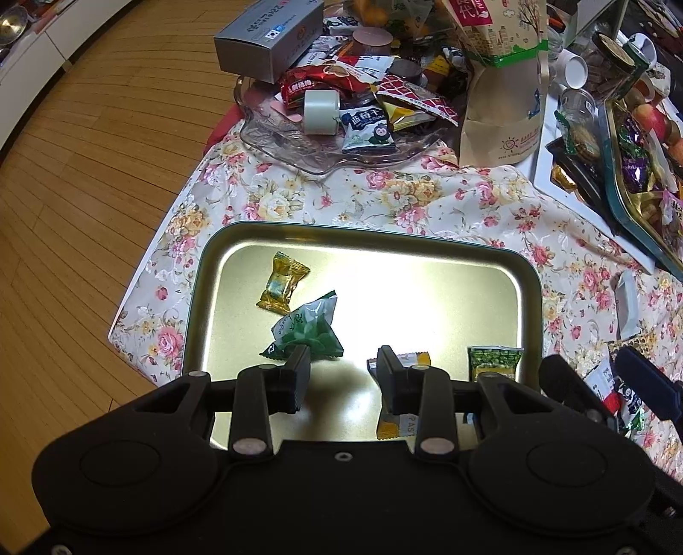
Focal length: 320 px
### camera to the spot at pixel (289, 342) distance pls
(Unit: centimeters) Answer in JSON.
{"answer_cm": 23.8}

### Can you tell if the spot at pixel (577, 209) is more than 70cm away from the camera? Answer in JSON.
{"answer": false}

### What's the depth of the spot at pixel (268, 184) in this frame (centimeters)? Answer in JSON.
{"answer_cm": 29.0}

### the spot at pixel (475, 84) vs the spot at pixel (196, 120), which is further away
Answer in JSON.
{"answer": "spot at pixel (196, 120)"}

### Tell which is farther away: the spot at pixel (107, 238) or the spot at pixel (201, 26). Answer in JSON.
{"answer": "spot at pixel (201, 26)"}

